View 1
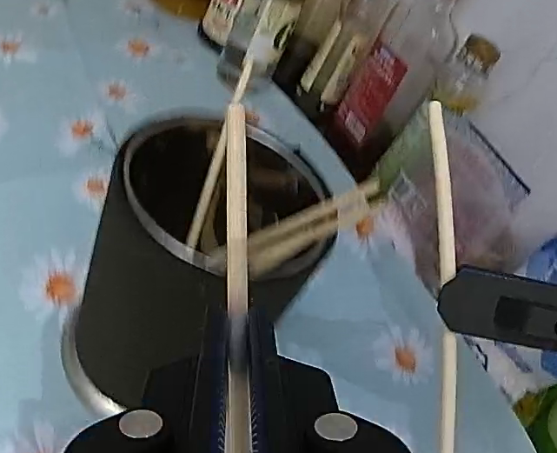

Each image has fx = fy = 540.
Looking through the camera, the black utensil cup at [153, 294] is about 22.3cm away.
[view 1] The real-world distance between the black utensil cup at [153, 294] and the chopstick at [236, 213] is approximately 10.5cm.
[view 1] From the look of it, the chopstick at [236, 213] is 13.2cm from the camera.
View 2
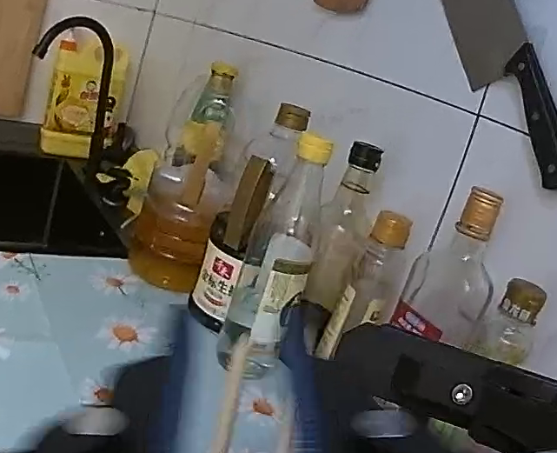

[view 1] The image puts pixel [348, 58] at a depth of 55.1cm.
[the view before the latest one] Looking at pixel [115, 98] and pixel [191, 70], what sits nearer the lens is pixel [115, 98].
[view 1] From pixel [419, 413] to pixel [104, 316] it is 26.4cm.
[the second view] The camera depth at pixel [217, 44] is 83.3cm.
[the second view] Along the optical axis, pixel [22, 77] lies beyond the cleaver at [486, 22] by 48.3cm.
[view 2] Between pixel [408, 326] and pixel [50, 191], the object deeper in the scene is pixel [50, 191].
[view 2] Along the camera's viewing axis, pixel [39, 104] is 97.7cm out.
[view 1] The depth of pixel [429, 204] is 44.7cm.
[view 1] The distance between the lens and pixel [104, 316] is 25.7cm.
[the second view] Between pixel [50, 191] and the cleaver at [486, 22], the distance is 85.0cm.
